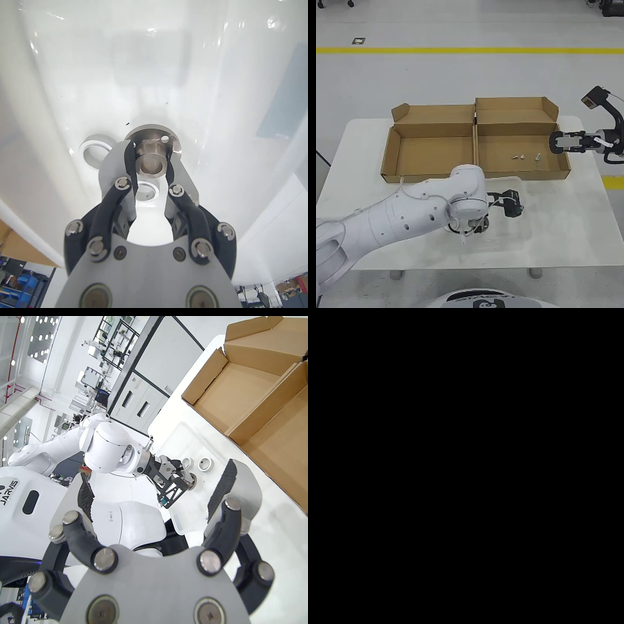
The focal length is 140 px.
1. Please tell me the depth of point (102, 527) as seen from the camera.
around 450 millimetres
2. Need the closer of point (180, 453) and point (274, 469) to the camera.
point (274, 469)
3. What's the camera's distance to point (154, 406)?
around 1022 millimetres
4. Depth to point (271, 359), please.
around 313 millimetres
